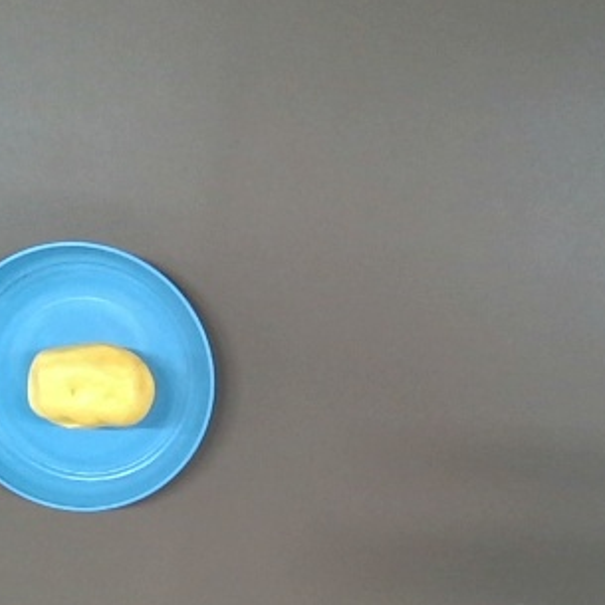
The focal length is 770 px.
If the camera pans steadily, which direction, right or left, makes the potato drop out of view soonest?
right

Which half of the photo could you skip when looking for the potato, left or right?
right

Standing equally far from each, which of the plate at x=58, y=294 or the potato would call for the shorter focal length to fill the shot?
the plate

